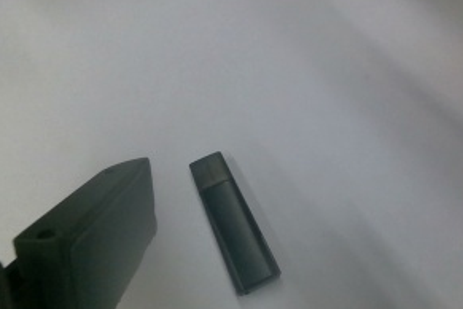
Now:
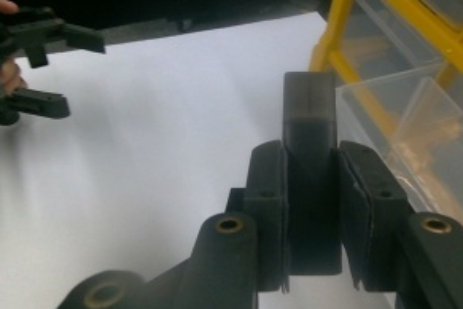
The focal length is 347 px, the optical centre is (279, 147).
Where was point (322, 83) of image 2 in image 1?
moved
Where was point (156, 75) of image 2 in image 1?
out of view
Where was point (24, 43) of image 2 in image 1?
out of view
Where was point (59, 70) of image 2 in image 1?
out of view
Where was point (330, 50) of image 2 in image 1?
out of view
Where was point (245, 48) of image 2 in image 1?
out of view
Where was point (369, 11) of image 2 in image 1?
out of view
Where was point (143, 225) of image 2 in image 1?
[132, 49]
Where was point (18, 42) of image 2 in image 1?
out of view
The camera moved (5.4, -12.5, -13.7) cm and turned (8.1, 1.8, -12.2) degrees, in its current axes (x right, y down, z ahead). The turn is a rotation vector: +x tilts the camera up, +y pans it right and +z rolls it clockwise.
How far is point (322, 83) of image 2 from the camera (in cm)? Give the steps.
In image 1: it moved, so can't triangulate
Estimated depth ≈ 10.8 cm
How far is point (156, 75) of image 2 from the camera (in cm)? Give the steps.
In image 1: out of view, so can't triangulate
Estimated depth ≈ 47.5 cm
